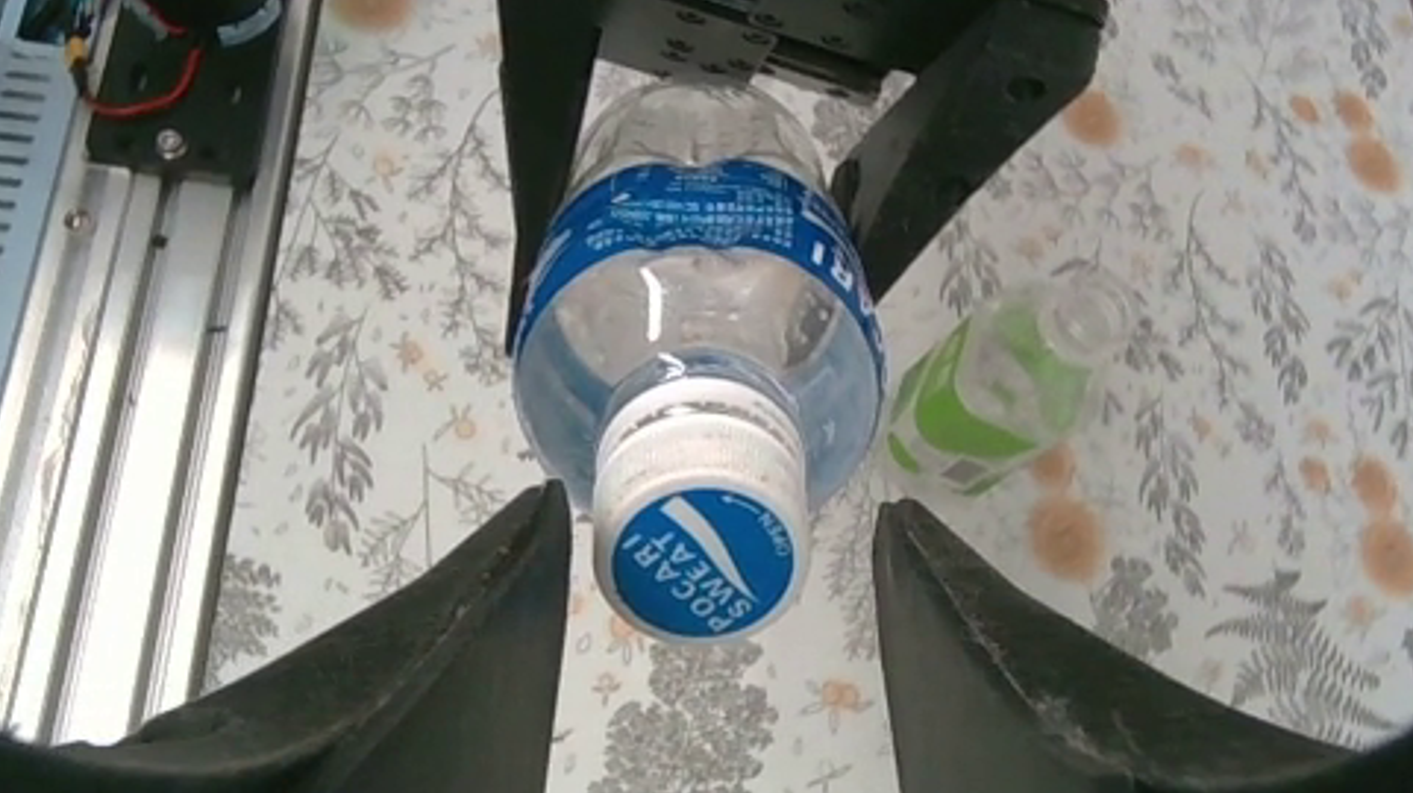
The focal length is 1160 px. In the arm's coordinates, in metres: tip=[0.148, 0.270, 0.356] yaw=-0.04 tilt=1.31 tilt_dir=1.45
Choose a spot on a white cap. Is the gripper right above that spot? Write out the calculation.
White cap: pixel (700, 503)
Where the gripper would land: (720, 522)
Offset right in the picture ≈ -0.003 m
Offset up in the picture ≈ 0.002 m
Picture right, in the arm's axes = (cos(yaw), sin(yaw)) = (cos(-0.04), sin(-0.04)) = (0.999, -0.040)
Picture up, in the arm's axes = (-sin(yaw), cos(yaw)) = (0.040, 0.999)
Move = offset right × picture right + offset up × picture up = -0.003 × (0.999, -0.040) + 0.002 × (0.040, 0.999) = (-0.003, 0.002) m
Goal = tip + move = (0.148, 0.270) + (-0.003, 0.002) = (0.145, 0.272) m
Length of the move = √((-0.003)² + 0.002²) = 0.004 m
Lined up (within 0.02 m)? 0.004 < 0.02, so yes
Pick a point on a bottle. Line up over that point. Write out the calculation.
Bottle: pixel (700, 356)
Where the gripper would land: (720, 522)
Offset right in the picture ≈ 0.001 m
Offset up in the picture ≈ 0.030 m
Picture right, in the arm's axes = (cos(yaw), sin(yaw)) = (cos(-0.04), sin(-0.04)) = (0.999, -0.040)
Picture up, in the arm's axes = (-sin(yaw), cos(yaw)) = (0.040, 0.999)
Move = offset right × picture right + offset up × picture up = 0.001 × (0.999, -0.040) + 0.030 × (0.040, 0.999) = (0.002, 0.030) m
Goal = tip + move = (0.148, 0.270) + (0.002, 0.030) = (0.150, 0.300) m
Length of the move = √(0.002² + 0.030²) = 0.030 m
Lined up already (within 0.02 m)? 0.030 ≥ 0.02, so no
